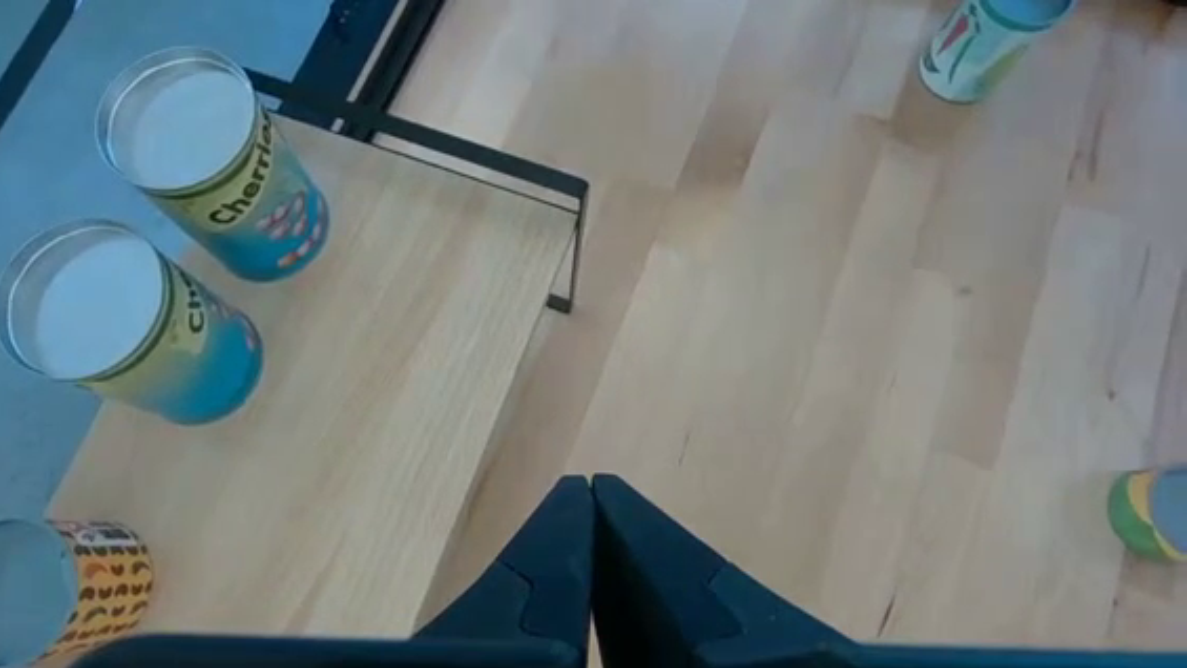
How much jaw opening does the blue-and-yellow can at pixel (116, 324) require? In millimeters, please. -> About 61 millimeters across.
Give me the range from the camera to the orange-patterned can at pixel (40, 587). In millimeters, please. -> The orange-patterned can at pixel (40, 587) sits about 281 millimeters away.
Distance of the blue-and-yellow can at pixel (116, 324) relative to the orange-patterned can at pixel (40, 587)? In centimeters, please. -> About 11.7 centimeters.
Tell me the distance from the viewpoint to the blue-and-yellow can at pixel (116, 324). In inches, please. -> Depth: 10.5 inches.
